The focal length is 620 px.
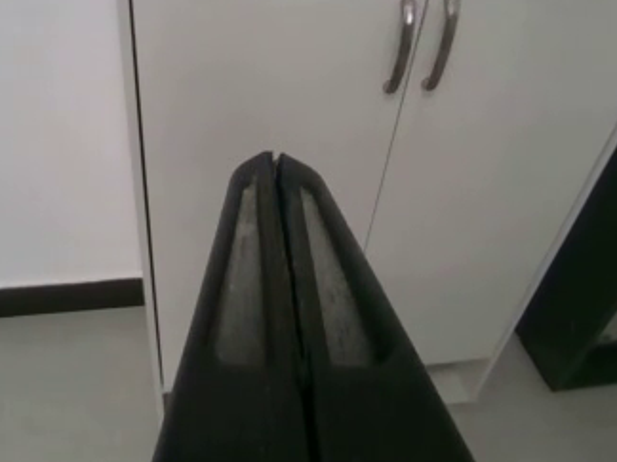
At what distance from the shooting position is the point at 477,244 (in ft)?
2.56

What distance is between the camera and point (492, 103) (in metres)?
0.62

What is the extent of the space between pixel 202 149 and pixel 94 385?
1.993ft

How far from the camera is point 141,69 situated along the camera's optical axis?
1.560 ft

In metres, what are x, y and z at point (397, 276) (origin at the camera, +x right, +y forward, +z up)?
(0.105, 0.788, -0.055)

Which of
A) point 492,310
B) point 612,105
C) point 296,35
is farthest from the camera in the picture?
point 492,310

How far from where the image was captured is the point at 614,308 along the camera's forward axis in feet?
3.10

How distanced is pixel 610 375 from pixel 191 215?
0.87 metres

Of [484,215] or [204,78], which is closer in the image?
[204,78]

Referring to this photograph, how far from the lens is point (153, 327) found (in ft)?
2.35

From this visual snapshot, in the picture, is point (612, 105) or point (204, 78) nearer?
point (204, 78)

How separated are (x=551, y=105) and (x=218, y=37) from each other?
352 mm

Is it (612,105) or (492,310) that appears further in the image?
(492,310)

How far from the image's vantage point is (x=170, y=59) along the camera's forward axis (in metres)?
0.48

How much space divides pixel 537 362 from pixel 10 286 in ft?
2.97

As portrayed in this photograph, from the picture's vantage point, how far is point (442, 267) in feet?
2.61

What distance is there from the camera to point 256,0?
0.47 meters

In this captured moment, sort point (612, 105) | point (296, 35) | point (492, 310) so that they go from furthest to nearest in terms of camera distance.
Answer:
point (492, 310)
point (612, 105)
point (296, 35)

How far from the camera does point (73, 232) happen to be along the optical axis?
38.01 inches

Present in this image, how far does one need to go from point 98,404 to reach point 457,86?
73.6cm

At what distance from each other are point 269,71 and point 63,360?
2.342ft

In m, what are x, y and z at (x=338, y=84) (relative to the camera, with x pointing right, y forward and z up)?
(0.024, 0.553, 0.129)

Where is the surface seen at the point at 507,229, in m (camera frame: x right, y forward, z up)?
(0.230, 0.773, 0.004)
